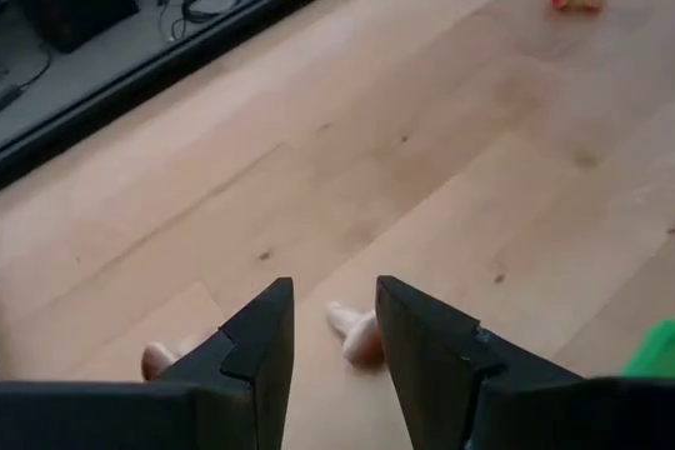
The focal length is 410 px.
[INFO] viewer distance to the green basket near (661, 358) (inches): 4.6
[INFO] Cam-frame gripper up/down to face the green basket: down
[INFO] the green basket lateral displacement from the jaws (inches): right 3.8
